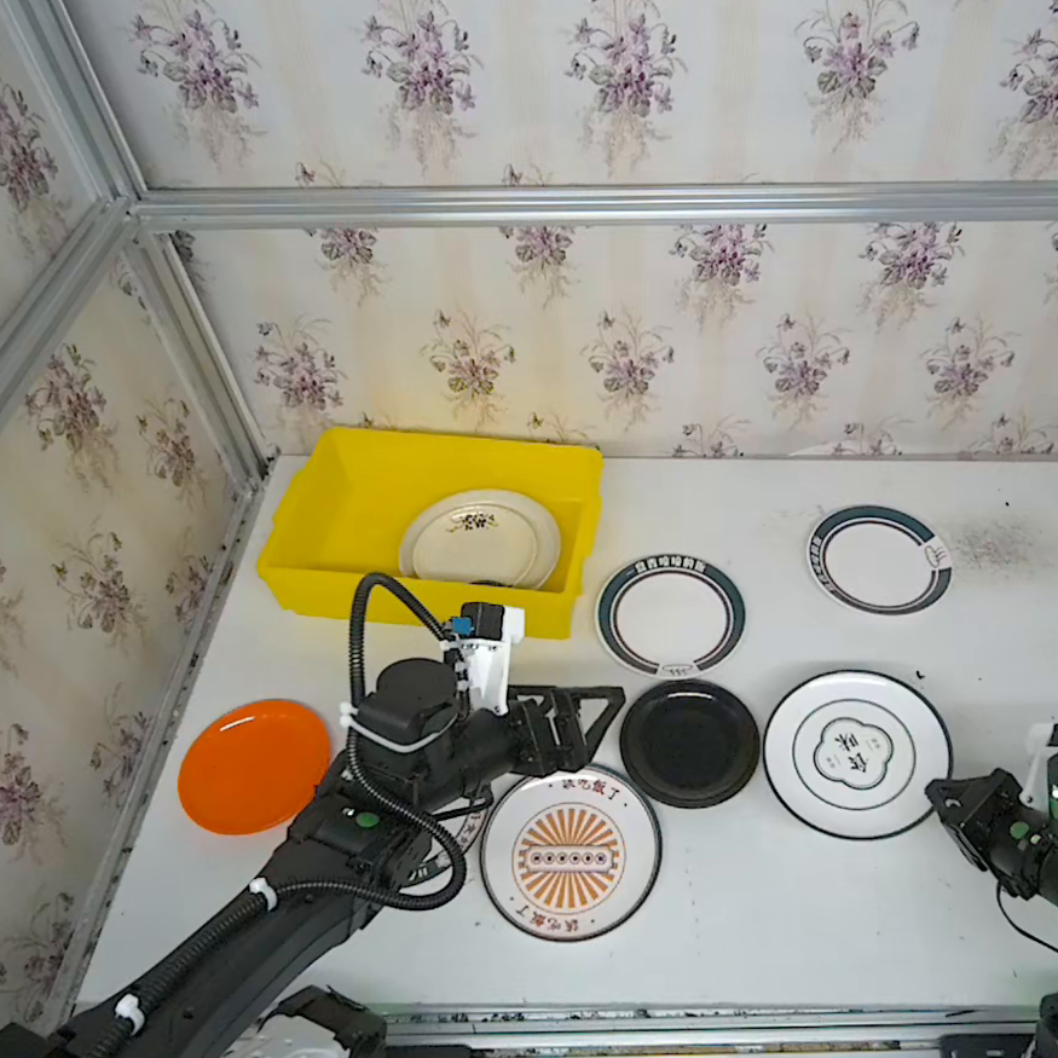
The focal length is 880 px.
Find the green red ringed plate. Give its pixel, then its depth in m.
(664, 613), 1.069 m
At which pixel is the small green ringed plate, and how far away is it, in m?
(885, 560), 1.142 m
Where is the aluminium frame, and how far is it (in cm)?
(121, 208), 92.5 cm
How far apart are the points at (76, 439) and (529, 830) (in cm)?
61.0
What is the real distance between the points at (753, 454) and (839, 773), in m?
0.554
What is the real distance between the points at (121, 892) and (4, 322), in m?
0.544
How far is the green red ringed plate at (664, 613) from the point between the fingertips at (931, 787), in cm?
37.5
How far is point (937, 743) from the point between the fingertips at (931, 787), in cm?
4.5
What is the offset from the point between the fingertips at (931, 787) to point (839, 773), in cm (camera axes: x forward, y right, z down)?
3.0, -7.9, -0.6
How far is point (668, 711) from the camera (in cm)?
98.1
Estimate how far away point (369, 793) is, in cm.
61.6
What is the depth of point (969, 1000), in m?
0.797
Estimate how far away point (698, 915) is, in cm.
84.3
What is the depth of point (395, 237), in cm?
107.2
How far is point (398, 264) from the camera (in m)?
1.093
